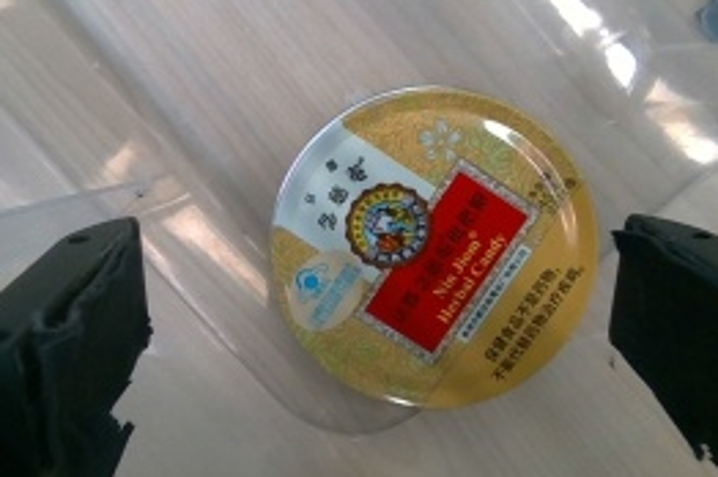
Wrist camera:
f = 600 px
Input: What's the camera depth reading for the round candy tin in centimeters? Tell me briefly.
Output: About 12.5 cm from the camera.
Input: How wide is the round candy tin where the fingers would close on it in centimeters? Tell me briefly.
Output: The round candy tin: about 6.8 cm.
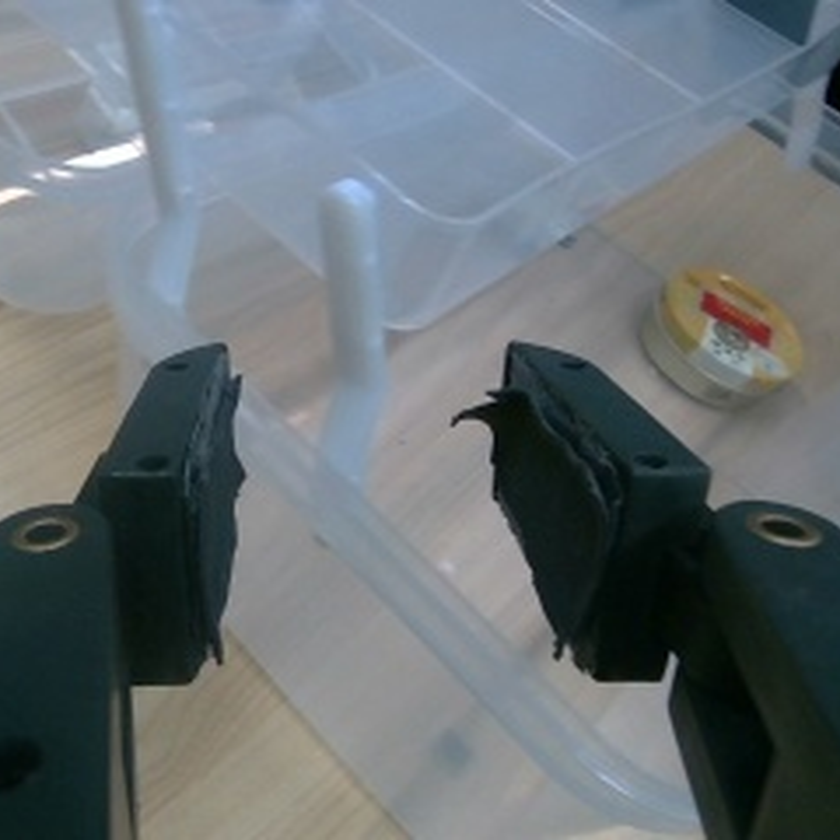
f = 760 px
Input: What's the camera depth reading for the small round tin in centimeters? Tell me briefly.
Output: About 33.9 cm from the camera.
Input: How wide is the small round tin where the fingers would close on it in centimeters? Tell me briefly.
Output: The small round tin: about 6.3 cm.
